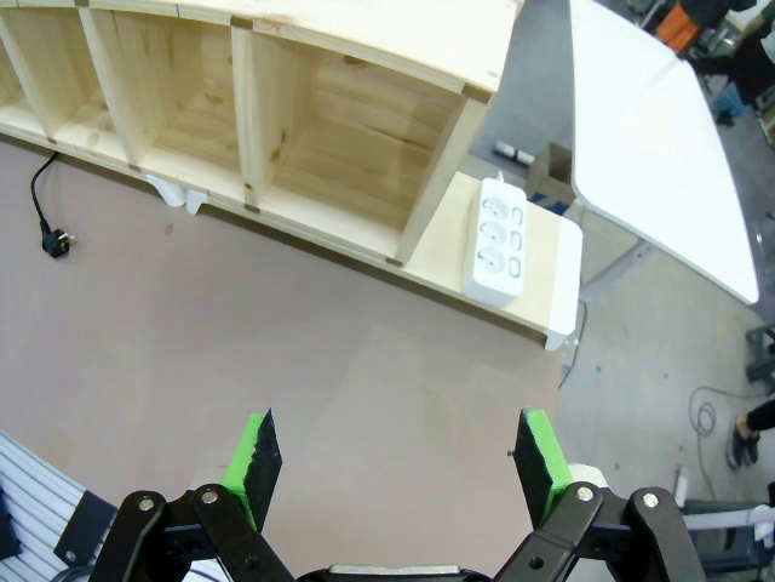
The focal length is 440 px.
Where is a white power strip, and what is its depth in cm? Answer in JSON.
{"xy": [493, 269], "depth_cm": 52.3}
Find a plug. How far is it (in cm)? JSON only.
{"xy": [57, 241], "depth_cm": 47.9}
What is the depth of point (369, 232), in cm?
53.4
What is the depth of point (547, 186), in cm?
179.8
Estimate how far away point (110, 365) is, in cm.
46.7
